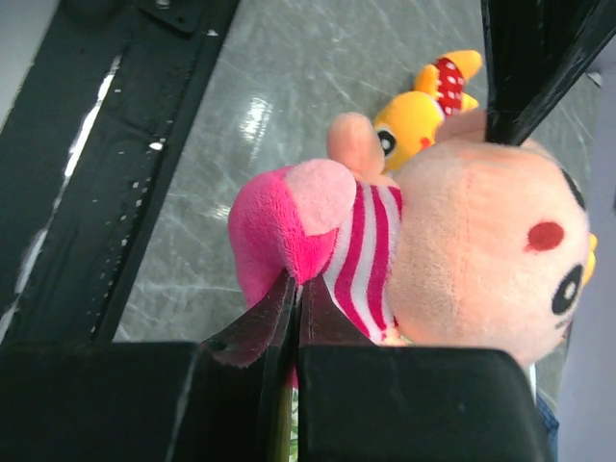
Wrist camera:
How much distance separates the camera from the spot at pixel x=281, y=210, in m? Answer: 0.136 metres
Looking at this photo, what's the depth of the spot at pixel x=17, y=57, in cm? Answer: 31.3 centimetres
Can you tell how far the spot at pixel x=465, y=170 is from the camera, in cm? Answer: 14.6 centimetres
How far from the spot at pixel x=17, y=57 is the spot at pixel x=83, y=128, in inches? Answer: 2.8 inches
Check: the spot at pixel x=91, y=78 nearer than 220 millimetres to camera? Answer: No
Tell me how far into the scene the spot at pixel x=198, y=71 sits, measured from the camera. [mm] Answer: 385 millimetres
